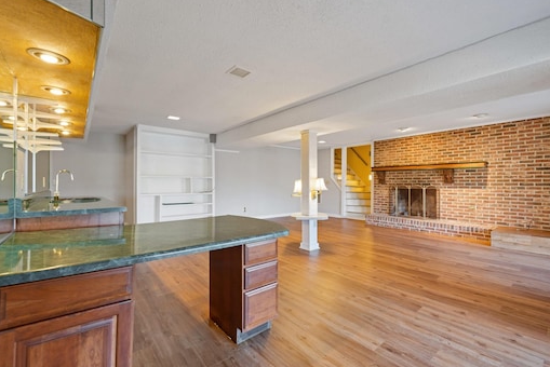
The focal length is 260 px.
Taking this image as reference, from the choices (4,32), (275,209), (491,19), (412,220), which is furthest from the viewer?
(275,209)

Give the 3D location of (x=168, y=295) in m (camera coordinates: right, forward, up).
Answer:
(-1.12, 2.88, -1.19)

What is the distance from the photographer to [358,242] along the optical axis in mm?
5017

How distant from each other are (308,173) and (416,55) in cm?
254

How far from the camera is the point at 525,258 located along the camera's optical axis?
12.4 feet

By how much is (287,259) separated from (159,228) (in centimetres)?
237

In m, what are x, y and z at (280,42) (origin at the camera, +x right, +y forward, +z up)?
(0.06, 2.27, 1.22)

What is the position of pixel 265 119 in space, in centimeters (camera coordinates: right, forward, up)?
(-16, 493, 121)

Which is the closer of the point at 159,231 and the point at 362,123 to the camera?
the point at 159,231

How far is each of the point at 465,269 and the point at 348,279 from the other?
1677 millimetres

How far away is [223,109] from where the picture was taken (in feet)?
14.4

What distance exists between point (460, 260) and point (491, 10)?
11.0ft

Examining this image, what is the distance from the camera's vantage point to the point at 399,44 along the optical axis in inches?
87.2

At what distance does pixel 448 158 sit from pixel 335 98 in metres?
3.91

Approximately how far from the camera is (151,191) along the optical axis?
6.36m

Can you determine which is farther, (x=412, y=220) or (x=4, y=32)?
(x=412, y=220)

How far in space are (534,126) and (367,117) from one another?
3672 millimetres

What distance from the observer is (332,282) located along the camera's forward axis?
3077 millimetres

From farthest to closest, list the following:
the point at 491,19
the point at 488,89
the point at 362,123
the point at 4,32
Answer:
the point at 362,123
the point at 488,89
the point at 491,19
the point at 4,32

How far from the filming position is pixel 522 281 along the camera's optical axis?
2927 millimetres

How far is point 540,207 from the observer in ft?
14.6

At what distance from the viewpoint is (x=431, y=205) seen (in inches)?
237

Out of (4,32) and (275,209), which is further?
(275,209)
